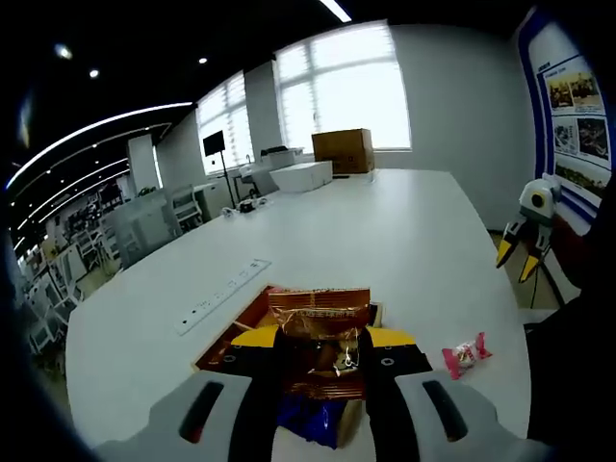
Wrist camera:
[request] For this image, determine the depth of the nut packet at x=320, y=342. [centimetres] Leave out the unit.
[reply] 10.3
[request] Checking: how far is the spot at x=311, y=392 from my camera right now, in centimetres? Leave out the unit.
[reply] 8.5
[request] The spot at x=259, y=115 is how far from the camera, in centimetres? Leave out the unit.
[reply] 258.4
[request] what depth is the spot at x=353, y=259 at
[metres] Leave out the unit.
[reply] 0.462
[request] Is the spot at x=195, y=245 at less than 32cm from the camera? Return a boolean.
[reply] false
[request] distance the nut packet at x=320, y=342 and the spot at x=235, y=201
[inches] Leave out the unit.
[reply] 144.8
